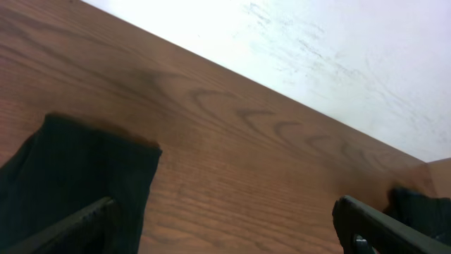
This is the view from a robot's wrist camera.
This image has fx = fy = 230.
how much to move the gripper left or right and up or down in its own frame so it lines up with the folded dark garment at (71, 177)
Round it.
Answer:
left 18 cm, down 10 cm
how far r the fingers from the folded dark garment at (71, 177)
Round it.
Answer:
25 cm
